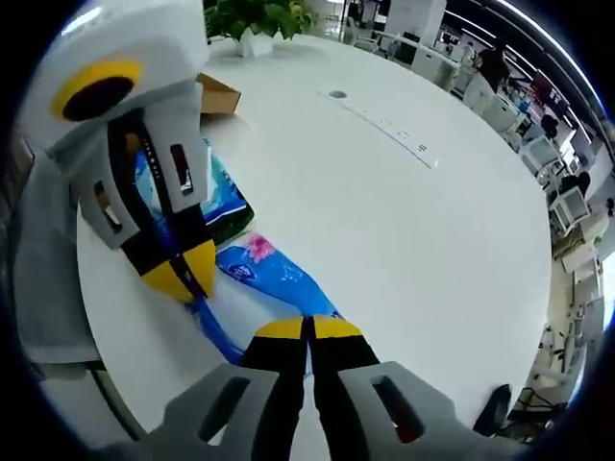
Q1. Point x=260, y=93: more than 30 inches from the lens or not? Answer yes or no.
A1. no

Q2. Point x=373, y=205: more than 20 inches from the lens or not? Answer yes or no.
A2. no

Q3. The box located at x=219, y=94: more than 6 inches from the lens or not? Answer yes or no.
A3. yes

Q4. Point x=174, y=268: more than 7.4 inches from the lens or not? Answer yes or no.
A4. no

